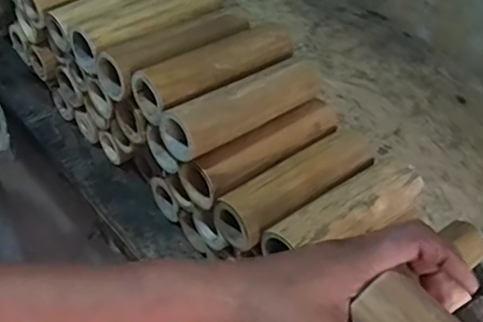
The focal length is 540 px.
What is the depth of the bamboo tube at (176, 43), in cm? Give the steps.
Edge pixels: (102, 89), (238, 11)
Physical size ≈ 17.3 cm
Size in the image = sqrt((238 - 102)^2 + (89 - 11)^2) = 157 px
Depth = focal length * physical size / size in the image = 540 * 17.3 / 157 = 59.5 cm
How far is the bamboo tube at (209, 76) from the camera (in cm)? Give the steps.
Edge pixels: (136, 103), (281, 30)
Physical size ≈ 17.1 cm
Size in the image = sqrt((281 - 136)^2 + (103 - 30)^2) = 162 px
Depth = focal length * physical size / size in the image = 540 * 17.1 / 162 = 57.0 cm
